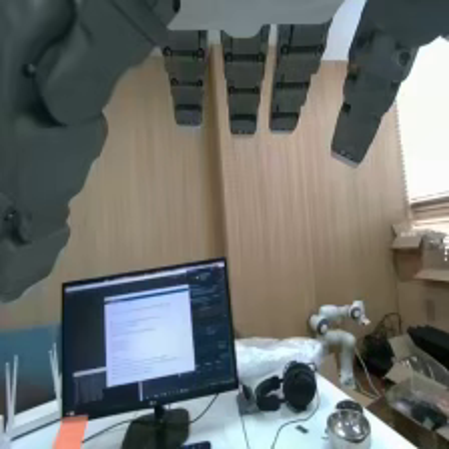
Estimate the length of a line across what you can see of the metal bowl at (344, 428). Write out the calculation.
Physical span ≈ 10.9 cm
Edges: (327, 428), (369, 428)
Apparent span = 369 - 327 = 42 px
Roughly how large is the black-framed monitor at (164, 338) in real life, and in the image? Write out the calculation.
Physical span ≈ 52.8 cm
Edges: (64, 349), (231, 331)
Apparent span = sqrt((231 - 64)^2 + (349 - 331)^2) = 168 px
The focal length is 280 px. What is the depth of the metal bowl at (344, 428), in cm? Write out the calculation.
Distance from the camera = focal length * physical span / apparent span = 280 * 10.9 / 42 = 72.7 cm
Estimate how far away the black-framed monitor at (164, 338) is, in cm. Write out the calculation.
Distance from the camera = focal length * physical span / apparent span = 280 * 52.8 / 168 = 88.0 cm
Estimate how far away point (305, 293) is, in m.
2.743
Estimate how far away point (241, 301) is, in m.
2.540
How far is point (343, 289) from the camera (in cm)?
289.1
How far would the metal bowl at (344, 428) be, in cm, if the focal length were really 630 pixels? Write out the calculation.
Distance from the camera = focal length * physical span / apparent span = 630 * 10.9 / 42 = 163.5 cm
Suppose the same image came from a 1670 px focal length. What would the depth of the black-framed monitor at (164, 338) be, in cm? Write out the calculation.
Distance from the camera = focal length * physical span / apparent span = 1670 * 52.8 / 168 = 524.9 cm
